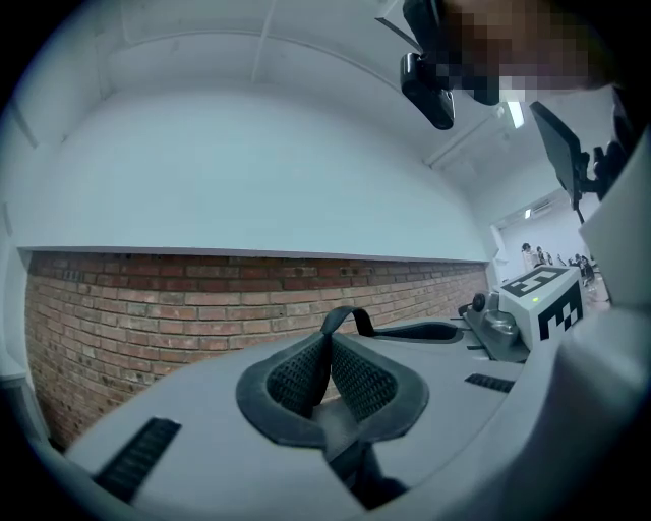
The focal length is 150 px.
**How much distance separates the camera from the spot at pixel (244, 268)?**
About 24.3 in

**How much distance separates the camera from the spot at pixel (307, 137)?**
About 33.4 in

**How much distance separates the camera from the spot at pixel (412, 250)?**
About 36.1 in

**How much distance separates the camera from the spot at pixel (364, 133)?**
About 46.9 in

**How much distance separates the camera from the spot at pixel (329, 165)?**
About 33.1 in

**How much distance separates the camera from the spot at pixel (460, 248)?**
About 53.5 in

